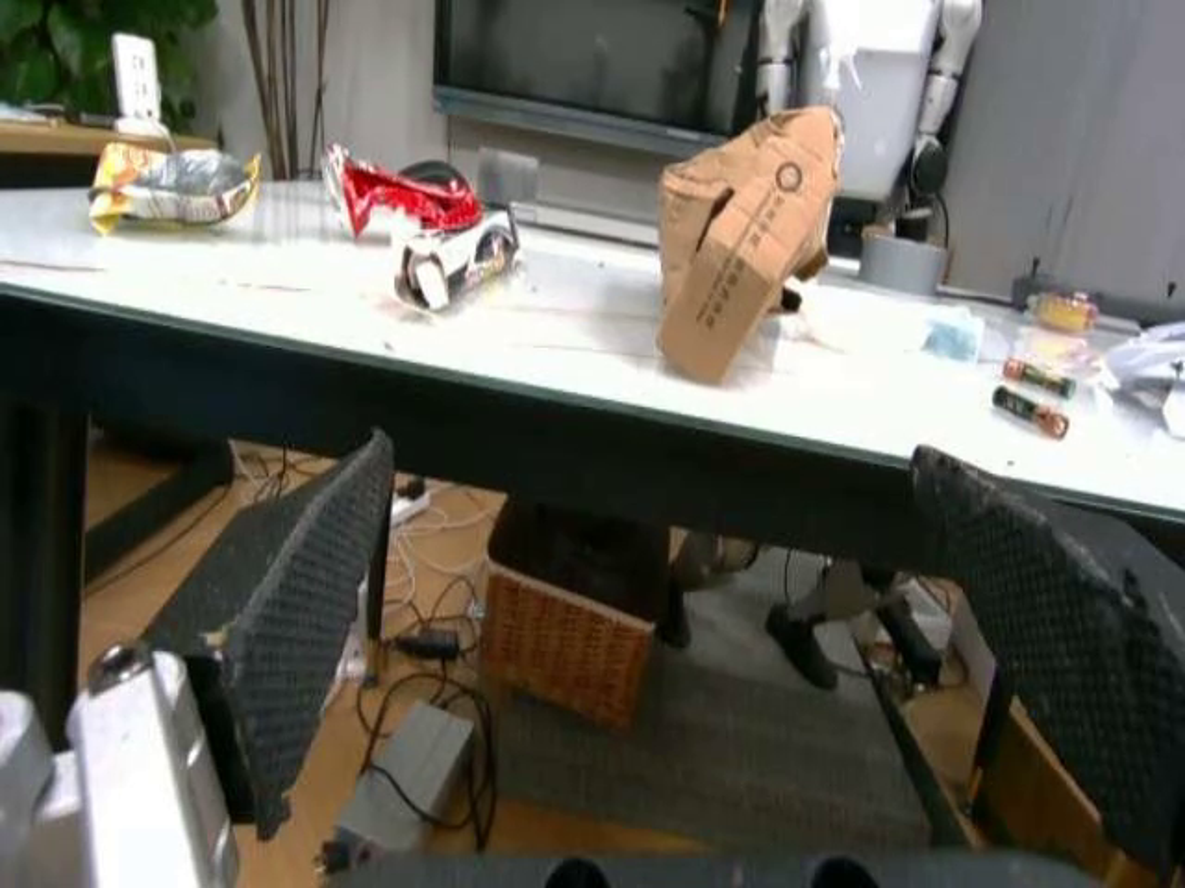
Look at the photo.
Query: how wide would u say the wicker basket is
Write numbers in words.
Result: eighteen centimetres
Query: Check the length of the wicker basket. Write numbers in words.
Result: twenty-nine centimetres
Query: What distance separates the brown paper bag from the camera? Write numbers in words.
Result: twenty-eight centimetres
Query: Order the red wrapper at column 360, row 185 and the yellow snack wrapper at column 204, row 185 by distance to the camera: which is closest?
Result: the yellow snack wrapper
